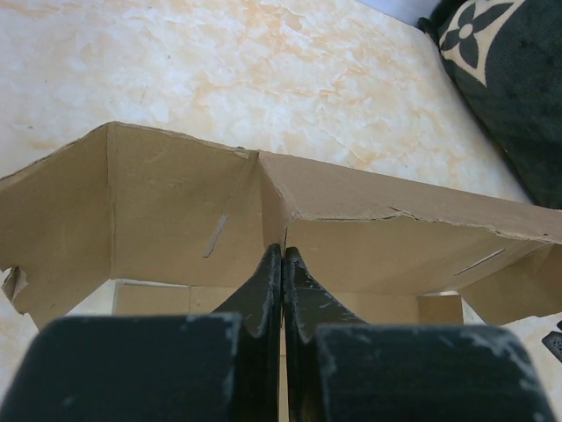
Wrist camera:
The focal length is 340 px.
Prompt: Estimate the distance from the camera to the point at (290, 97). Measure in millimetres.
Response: 396

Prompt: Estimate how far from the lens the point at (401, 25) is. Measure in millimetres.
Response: 514

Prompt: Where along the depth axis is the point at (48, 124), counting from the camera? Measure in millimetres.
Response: 287

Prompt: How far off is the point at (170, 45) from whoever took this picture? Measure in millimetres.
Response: 352

